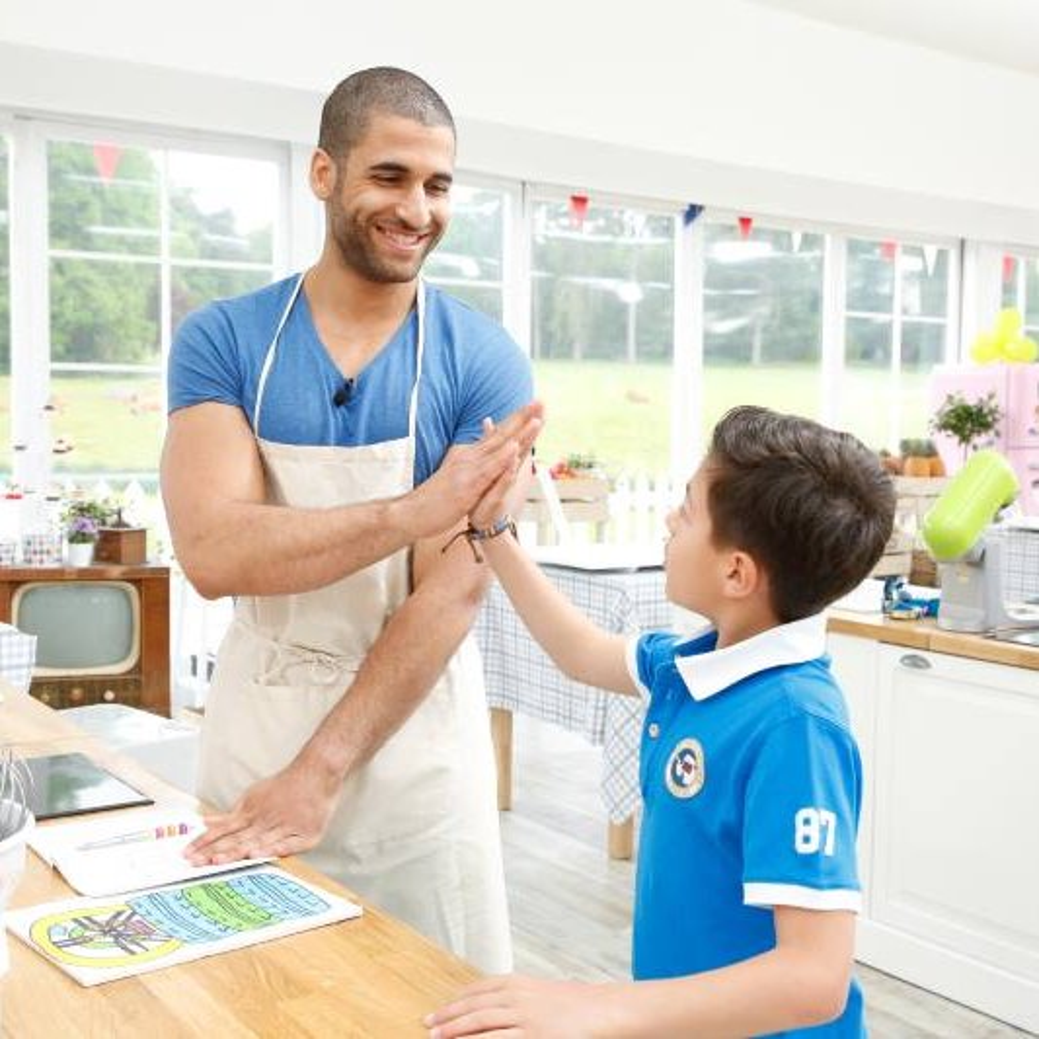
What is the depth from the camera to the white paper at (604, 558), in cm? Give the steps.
Opposite edges: (529, 554), (663, 554)
Physical size across the view ≈ 38.6 cm
Size in the image = 663 − 529 = 134 px
Focal length ≈ 1340 px
Distance from the camera = focal length × physical size ÷ size in the image = 1340 × 38.6 ÷ 134 = 386.0 cm
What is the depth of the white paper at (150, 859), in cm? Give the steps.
Opposite edges: (31, 844), (268, 862)
Physical size across the view ≈ 22.6 cm
Size in the image = √((268 − 31)² + (862 − 844)²) = 238 px
Distance from the camera = focal length × physical size ÷ size in the image = 1340 × 22.6 ÷ 238 = 127.2 cm
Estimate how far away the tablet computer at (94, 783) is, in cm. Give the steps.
Opposite edges: (34, 816), (151, 800)
Physical size across the view ≈ 13.2 cm
Size in the image = √((151 − 34)² + (816 − 800)²) = 118 px
Distance from the camera = focal length × physical size ÷ size in the image = 1340 × 13.2 ÷ 118 = 149.9 cm
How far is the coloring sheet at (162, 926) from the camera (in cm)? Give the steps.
Opposite edges: (33, 950), (343, 897)
Physical size across the view ≈ 26.4 cm
Size in the image = √((343 − 33)² + (950 − 897)²) = 314 px
Distance from the camera = focal length × physical size ÷ size in the image = 1340 × 26.4 ÷ 314 = 112.7 cm
